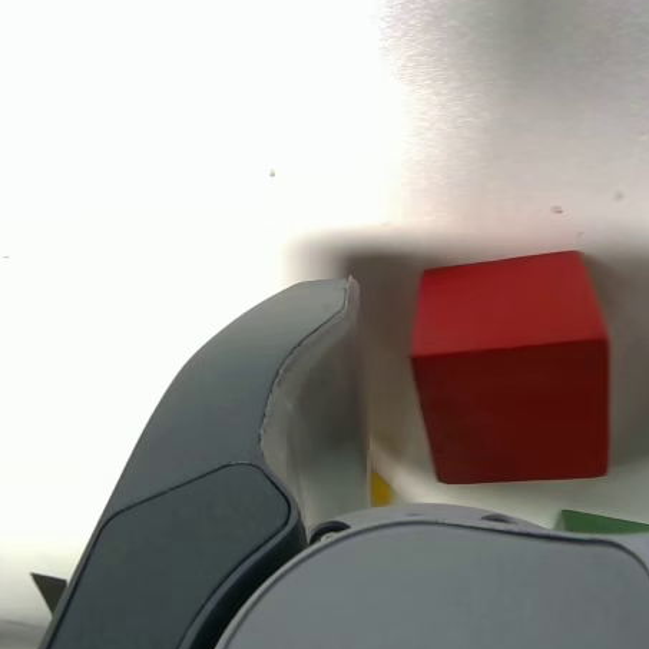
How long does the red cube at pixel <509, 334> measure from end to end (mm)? approximately 54 millimetres
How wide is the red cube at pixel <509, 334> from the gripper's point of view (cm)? approximately 3.8 centimetres
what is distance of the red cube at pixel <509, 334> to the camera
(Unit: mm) approximately 116 millimetres
